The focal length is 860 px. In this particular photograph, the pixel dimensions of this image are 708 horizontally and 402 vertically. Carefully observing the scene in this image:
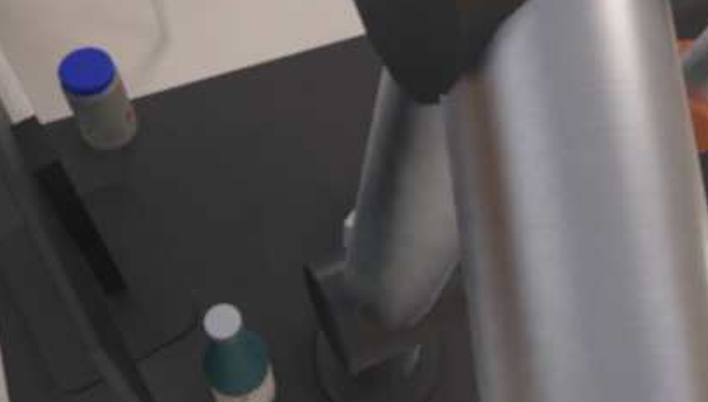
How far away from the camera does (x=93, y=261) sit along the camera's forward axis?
886mm

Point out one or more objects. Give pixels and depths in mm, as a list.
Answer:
- bottle (239,369): 763 mm
- jar (98,98): 977 mm

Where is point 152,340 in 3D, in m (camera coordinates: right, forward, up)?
(-0.221, 0.936, -0.152)

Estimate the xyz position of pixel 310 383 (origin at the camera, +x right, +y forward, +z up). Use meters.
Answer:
(-0.047, 0.925, -0.197)

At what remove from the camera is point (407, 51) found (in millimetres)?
313

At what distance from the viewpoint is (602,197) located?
254 millimetres

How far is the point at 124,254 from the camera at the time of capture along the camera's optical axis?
986 mm

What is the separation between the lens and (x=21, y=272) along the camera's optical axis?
3.195 feet

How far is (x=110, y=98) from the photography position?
98.8cm

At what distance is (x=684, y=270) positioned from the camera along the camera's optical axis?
0.256m

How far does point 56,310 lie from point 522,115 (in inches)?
31.51

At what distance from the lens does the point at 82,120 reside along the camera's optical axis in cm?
101.3
